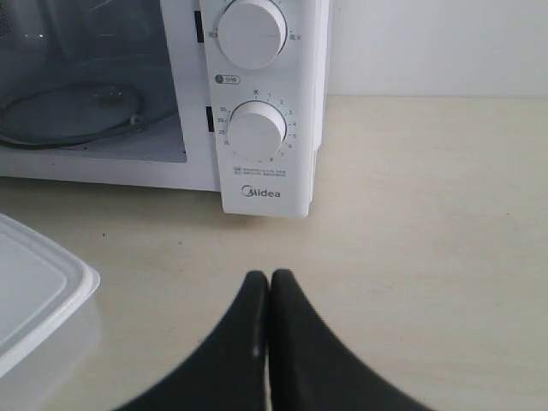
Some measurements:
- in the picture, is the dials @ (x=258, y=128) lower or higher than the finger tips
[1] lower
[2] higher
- 2
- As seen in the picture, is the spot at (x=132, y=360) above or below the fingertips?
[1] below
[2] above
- 1
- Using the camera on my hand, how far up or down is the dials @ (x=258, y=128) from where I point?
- Up: 0.2 cm
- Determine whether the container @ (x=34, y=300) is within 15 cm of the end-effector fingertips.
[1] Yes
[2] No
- 2
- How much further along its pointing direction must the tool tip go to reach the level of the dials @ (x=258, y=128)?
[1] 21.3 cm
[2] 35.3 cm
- 1
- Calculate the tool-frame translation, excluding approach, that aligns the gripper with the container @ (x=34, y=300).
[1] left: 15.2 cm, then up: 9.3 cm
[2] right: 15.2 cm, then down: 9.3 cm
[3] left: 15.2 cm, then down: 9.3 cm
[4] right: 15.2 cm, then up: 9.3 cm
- 3
